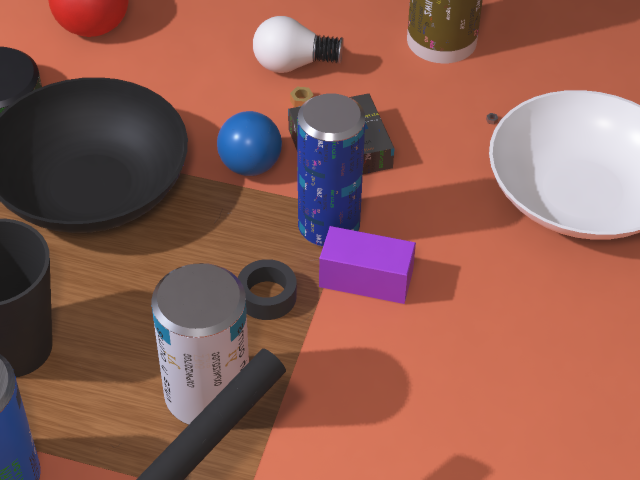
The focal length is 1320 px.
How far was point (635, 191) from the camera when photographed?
1158 mm

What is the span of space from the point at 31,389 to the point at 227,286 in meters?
0.20

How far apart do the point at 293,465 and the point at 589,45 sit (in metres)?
0.55

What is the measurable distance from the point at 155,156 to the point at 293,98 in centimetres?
14.5

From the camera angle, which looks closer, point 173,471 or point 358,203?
point 173,471

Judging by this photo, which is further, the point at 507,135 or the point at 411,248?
the point at 507,135

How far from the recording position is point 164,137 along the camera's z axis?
1.17m

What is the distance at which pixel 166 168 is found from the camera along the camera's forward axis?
45.26 inches

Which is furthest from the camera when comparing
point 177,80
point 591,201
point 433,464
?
point 177,80

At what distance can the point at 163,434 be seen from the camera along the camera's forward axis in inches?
39.15

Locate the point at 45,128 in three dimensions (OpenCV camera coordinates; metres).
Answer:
(-0.245, -0.099, 1.179)

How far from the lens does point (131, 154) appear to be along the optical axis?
46.42 inches

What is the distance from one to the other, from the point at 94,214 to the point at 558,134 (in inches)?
16.48

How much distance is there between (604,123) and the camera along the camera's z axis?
119.1cm

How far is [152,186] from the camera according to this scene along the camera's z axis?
114.7 cm

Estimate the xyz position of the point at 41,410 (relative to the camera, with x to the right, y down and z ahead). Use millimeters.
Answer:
(-212, 130, 1007)

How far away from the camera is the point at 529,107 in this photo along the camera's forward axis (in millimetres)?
1180
